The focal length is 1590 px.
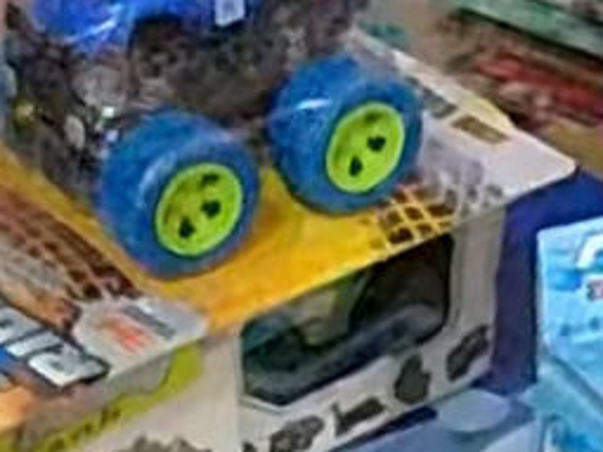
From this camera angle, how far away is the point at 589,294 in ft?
1.331

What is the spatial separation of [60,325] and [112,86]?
6.0 cm

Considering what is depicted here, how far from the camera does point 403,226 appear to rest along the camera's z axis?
1.353 feet

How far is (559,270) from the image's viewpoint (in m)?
0.401

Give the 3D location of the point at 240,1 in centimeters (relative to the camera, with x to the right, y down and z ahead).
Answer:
(-1.6, -5.6, 40.0)

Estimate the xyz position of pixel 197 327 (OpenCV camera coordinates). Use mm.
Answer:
(-25, 24, 381)

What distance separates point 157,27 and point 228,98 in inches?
1.05

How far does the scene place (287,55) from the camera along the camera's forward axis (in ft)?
1.345

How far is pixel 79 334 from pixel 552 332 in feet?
0.392

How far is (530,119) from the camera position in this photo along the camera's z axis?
0.678 metres

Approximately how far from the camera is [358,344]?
484 millimetres

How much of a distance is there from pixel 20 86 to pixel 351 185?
0.090m

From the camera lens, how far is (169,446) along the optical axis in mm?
399

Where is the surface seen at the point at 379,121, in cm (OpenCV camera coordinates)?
(2.0, -2.7, 41.8)

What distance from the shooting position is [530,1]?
67.5cm

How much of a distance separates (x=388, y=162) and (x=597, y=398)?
81 millimetres

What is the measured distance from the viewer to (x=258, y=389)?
1.530 ft

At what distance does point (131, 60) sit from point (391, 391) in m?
0.155
